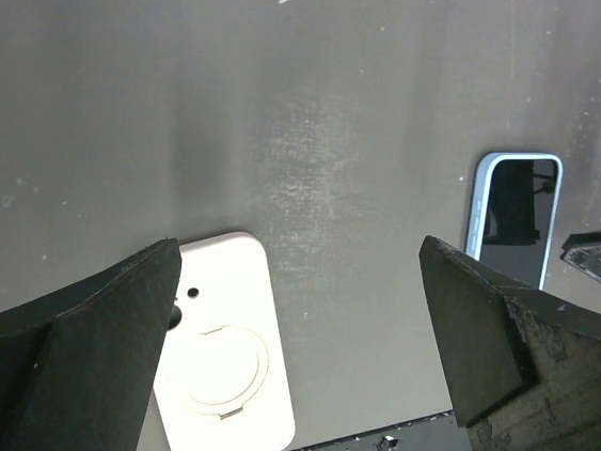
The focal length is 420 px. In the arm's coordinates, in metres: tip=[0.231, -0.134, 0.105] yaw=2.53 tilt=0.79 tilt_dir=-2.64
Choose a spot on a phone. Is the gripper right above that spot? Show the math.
Phone: at (517, 189)
Where the gripper would land: (233, 203)
Gap right in the picture ≈ 0.204 m
Gap up in the picture ≈ -0.006 m (measured parallel to the ground, though from here the point appears above the landing spot)
Picture right, in the arm's axes = (cos(yaw), sin(yaw)) = (cos(2.53), sin(2.53)) = (-0.819, 0.574)
Picture up, in the arm's axes = (-sin(yaw), cos(yaw)) = (-0.574, -0.819)
Move = gap right * picture right + gap up * picture up = 0.204 * (-0.819, 0.574) + (-0.006) * (-0.574, -0.819) = (-0.164, 0.122) m
New position = tip + move = (0.231, -0.134) + (-0.164, 0.122) = (0.067, -0.012) m
Distance to move = sqrt((-0.164)^2 + 0.122^2) = 0.204 m
Lined up (within 0.02 m)? 0.204 >= 0.02, so no
